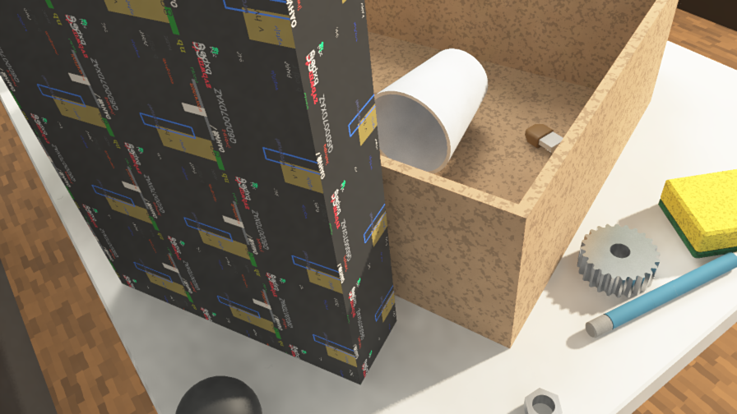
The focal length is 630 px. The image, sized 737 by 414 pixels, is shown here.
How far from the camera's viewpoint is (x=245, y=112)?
0.865 ft

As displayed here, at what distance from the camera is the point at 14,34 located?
0.308 meters

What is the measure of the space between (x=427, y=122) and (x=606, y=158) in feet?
0.509

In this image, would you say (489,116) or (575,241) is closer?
(575,241)

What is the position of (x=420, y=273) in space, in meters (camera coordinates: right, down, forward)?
(0.034, 0.043, 0.404)

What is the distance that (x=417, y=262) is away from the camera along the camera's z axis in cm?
39.8

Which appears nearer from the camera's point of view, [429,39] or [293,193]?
[293,193]

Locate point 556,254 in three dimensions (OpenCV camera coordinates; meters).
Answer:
(0.127, 0.032, 0.426)

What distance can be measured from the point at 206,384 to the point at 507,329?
18.2 centimetres

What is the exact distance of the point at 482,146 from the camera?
540mm

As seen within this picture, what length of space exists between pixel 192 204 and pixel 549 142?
31.0 cm

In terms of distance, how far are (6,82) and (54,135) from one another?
36 mm

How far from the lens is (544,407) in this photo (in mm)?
372

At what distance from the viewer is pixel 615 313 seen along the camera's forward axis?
1.313 ft

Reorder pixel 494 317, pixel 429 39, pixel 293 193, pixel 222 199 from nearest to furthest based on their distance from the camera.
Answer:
pixel 293 193 < pixel 222 199 < pixel 494 317 < pixel 429 39

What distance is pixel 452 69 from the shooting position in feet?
1.651

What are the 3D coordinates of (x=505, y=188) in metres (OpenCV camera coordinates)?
(0.109, -0.015, 0.501)

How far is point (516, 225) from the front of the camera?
0.325 metres

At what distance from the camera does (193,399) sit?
0.343 meters

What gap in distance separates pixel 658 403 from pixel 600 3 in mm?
1062

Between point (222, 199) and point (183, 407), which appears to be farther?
point (183, 407)

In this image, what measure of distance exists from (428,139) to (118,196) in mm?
266

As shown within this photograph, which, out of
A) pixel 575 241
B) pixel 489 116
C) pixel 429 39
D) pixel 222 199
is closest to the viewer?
pixel 222 199
